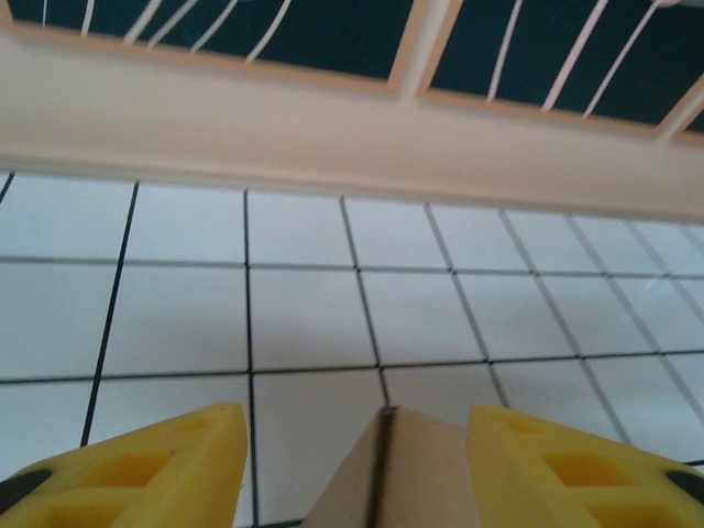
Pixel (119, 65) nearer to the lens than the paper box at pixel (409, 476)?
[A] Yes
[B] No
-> [B]
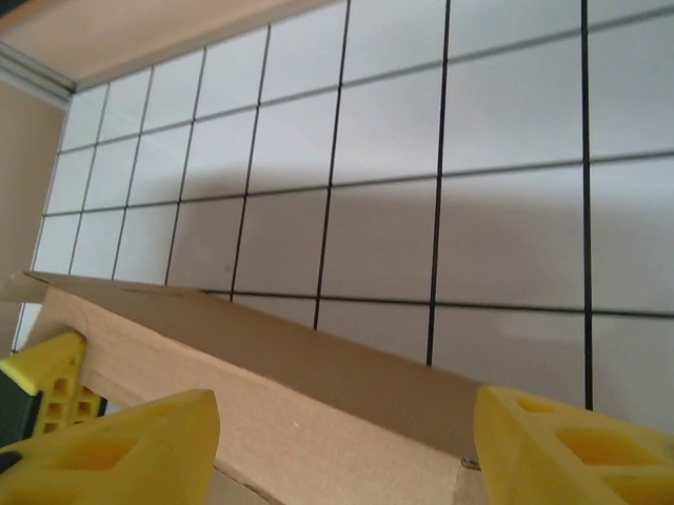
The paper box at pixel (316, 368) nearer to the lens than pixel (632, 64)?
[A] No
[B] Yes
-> [B]
